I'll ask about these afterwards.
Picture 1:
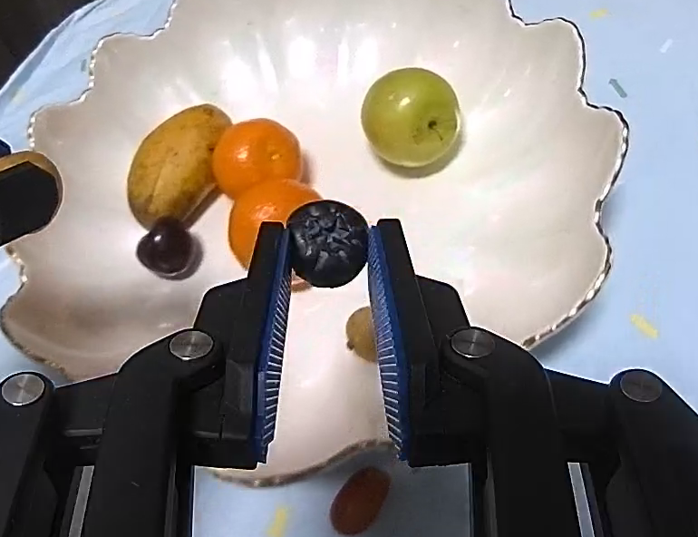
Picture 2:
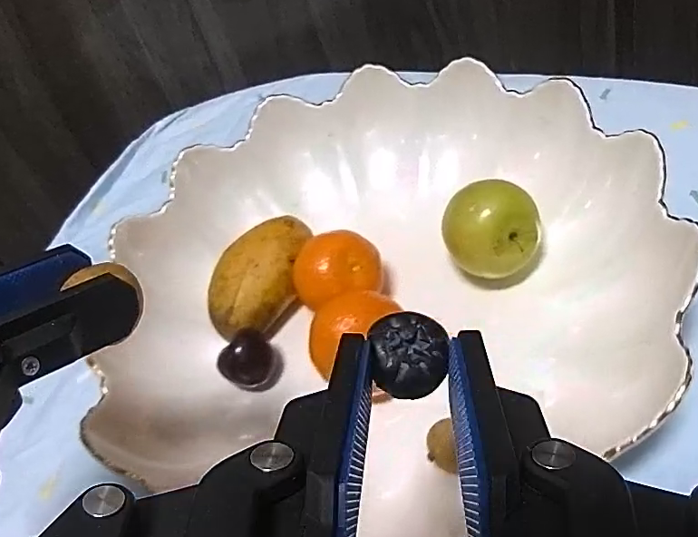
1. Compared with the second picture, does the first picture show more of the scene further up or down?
Down.
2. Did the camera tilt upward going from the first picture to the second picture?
Yes.
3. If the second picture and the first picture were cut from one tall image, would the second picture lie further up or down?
Up.
